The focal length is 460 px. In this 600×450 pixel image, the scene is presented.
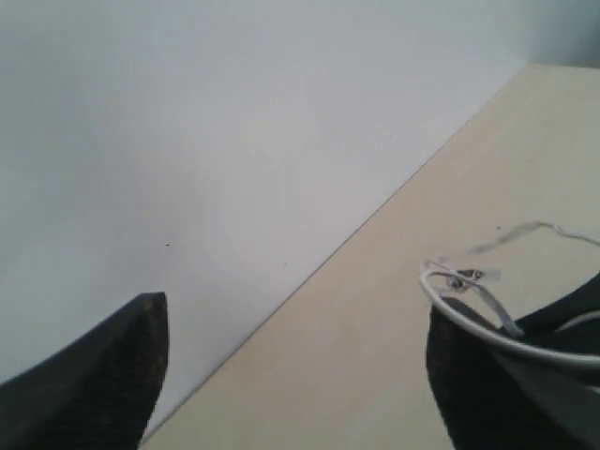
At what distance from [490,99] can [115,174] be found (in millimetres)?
583

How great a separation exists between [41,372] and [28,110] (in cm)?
28.9

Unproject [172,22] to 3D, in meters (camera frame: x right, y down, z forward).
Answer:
(-0.099, -0.143, 0.365)

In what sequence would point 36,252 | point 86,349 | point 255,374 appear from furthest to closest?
point 255,374 → point 36,252 → point 86,349

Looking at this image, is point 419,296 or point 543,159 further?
point 543,159

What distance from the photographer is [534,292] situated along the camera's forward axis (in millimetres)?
454

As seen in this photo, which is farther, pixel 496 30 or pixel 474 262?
pixel 496 30

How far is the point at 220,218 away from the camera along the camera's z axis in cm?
45.3

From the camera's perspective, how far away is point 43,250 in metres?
0.349

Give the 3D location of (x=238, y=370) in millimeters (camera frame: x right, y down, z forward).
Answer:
(-66, 182, 507)

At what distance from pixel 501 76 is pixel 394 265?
378 millimetres

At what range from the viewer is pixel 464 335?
97mm

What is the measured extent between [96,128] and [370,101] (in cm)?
31.4

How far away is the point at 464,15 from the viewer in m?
0.610

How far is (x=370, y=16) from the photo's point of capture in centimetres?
50.2

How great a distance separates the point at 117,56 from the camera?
1.126 feet

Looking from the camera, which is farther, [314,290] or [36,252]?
[314,290]

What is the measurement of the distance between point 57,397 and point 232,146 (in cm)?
37.7

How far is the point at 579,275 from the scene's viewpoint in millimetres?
451

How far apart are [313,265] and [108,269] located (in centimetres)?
25.5

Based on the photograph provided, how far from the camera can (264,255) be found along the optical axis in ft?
1.671

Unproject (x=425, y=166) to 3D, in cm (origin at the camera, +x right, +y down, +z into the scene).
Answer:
(18.1, -5.4, 65.9)

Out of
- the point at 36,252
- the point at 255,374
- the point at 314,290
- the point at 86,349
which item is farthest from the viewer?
the point at 314,290
